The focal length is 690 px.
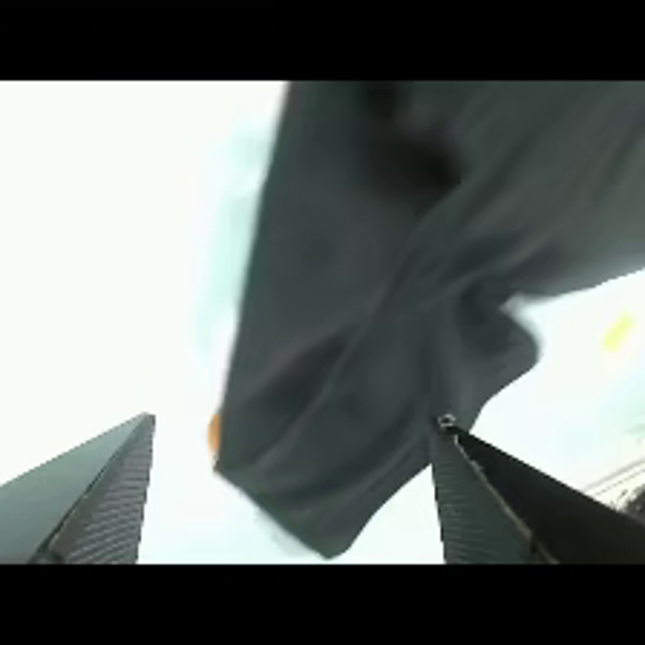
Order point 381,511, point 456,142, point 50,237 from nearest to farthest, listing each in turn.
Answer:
point 50,237 < point 456,142 < point 381,511

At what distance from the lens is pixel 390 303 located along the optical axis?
322mm

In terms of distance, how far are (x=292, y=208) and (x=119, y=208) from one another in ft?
0.228

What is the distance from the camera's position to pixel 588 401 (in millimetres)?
522

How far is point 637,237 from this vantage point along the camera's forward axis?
0.437 metres

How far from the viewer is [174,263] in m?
0.238

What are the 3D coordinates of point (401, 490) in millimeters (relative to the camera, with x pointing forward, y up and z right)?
(417, -95, 61)

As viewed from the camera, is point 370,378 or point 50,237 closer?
point 50,237

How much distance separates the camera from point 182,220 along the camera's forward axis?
0.232 meters

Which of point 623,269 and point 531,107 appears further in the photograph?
point 623,269

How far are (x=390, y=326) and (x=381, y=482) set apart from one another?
0.112 meters

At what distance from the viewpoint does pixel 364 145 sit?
26.4 cm

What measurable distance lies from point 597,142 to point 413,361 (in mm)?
149

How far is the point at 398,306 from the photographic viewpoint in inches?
12.87

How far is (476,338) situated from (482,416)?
0.072m

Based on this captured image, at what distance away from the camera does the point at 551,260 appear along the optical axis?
389 millimetres

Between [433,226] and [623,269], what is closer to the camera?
[433,226]

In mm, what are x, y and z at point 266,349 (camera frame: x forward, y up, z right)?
(286, -7, -14)

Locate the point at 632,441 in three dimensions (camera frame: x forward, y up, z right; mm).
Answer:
(631, -99, 302)

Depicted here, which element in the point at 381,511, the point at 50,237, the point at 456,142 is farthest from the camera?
the point at 381,511

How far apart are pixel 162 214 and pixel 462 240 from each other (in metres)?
0.161

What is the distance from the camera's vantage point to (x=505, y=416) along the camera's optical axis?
451mm
